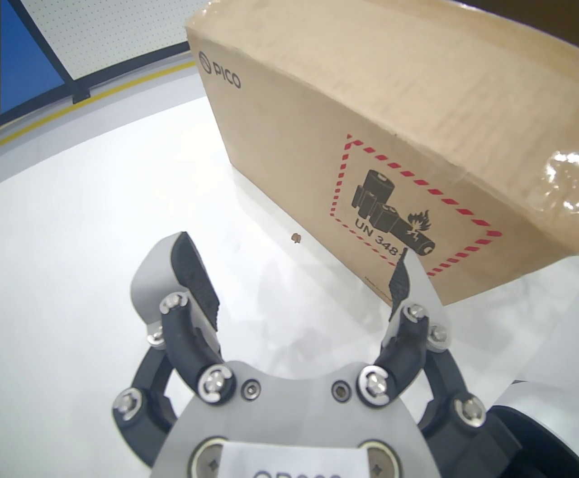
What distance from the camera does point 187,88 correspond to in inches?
60.00

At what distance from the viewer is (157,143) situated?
1.109ft

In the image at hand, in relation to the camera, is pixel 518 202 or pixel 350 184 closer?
pixel 518 202

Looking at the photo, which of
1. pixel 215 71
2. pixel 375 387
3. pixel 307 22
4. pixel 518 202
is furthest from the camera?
pixel 215 71

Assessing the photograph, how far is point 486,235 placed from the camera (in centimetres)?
10.7

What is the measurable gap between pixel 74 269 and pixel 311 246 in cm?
28.7

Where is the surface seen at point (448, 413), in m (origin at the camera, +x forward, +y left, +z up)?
(0.063, -0.049, -0.055)

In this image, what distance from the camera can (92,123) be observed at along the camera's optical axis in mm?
1353

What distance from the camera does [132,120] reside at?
4.447 ft

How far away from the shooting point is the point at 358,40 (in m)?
0.137

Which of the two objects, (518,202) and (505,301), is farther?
(505,301)

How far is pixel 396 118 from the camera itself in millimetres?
112

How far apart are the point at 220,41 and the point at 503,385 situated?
38.6 cm

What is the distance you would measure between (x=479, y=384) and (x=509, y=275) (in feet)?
0.475

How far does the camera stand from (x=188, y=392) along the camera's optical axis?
0.616 feet

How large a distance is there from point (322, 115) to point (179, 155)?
0.276 m

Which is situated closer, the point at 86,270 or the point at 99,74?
the point at 86,270

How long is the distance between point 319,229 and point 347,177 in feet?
0.293

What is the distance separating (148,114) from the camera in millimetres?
1384

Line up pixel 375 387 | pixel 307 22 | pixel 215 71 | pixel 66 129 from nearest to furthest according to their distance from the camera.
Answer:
pixel 375 387 → pixel 307 22 → pixel 215 71 → pixel 66 129

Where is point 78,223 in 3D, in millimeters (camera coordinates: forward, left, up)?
(272, 290, 21)

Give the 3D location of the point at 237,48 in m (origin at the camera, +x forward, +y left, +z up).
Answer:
(0.151, 0.042, 0.140)

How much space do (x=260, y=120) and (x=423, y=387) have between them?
279 mm
